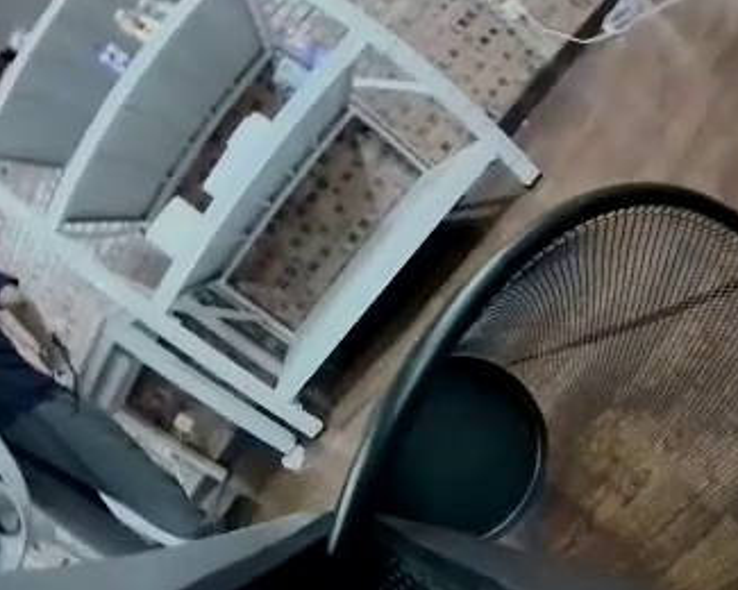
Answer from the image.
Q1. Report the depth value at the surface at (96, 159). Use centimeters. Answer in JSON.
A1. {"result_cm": 78.8}

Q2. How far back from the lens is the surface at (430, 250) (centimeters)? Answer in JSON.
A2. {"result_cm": 124.3}

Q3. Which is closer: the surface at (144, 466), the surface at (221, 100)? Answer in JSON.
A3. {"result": "surface at (144, 466)"}

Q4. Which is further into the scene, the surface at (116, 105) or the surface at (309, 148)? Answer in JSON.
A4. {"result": "surface at (309, 148)"}

